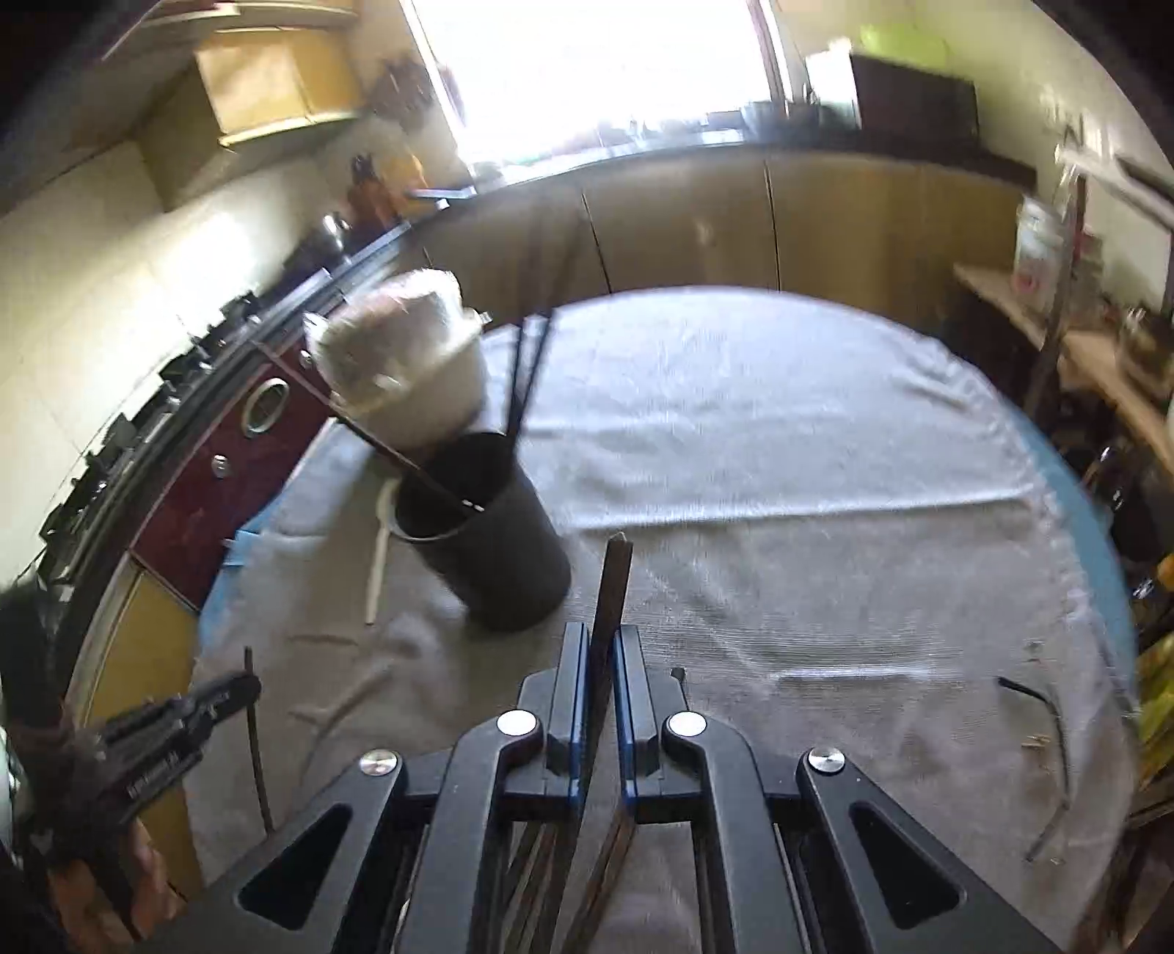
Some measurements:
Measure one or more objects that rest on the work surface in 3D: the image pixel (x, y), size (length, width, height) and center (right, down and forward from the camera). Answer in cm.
- black cup: [506, 561]; [7.8, 7.5, 9.8]; [-5.9, 3.9, 26.4] cm

